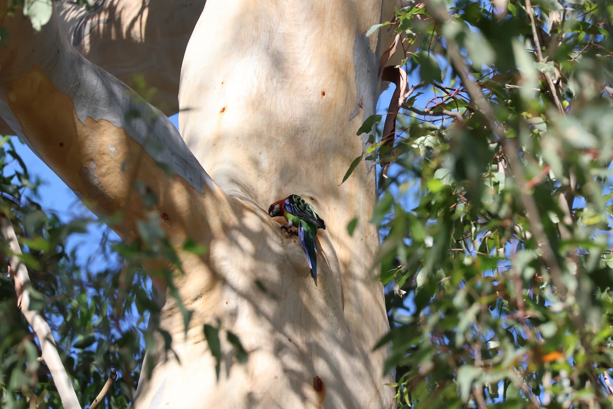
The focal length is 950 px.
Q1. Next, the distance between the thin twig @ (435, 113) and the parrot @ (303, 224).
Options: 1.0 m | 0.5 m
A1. 0.5 m

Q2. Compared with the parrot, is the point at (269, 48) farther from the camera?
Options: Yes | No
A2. Yes

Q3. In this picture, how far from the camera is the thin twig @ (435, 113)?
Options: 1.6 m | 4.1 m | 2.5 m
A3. 2.5 m

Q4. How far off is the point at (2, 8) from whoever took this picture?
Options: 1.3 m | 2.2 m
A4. 2.2 m

